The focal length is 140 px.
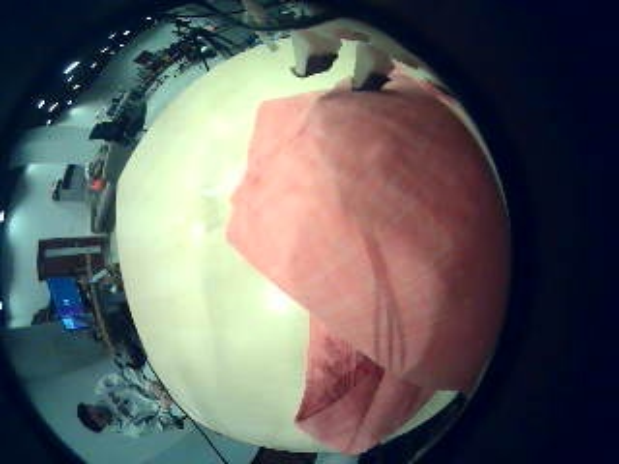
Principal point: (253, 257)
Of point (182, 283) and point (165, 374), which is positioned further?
point (165, 374)

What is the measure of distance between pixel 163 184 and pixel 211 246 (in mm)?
141

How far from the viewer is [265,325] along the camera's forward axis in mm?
122

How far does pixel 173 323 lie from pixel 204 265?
122mm

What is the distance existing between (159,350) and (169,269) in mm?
202

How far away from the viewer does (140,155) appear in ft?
0.780

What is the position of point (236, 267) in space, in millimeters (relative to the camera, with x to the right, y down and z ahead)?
(-15, 9, 131)

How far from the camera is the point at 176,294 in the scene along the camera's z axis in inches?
6.97

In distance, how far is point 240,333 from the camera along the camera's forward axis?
5.31 inches

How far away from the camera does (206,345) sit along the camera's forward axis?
161mm

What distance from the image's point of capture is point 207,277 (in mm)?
148

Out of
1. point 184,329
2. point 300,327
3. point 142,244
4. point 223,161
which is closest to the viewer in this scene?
point 300,327

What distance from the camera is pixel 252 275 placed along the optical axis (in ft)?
0.406

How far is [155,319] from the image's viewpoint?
0.218 metres

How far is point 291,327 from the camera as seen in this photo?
112mm

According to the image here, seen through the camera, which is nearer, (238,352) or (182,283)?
(238,352)

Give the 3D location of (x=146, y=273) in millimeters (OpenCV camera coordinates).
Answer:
(-188, 29, 218)

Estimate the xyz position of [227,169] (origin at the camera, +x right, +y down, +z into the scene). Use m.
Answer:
(-0.025, -0.087, 0.128)

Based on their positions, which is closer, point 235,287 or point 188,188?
point 235,287

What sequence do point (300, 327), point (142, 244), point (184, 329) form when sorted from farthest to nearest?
point (142, 244) → point (184, 329) → point (300, 327)

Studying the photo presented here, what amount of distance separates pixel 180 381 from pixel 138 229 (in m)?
0.316

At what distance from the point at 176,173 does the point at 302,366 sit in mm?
269

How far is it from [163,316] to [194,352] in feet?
0.260
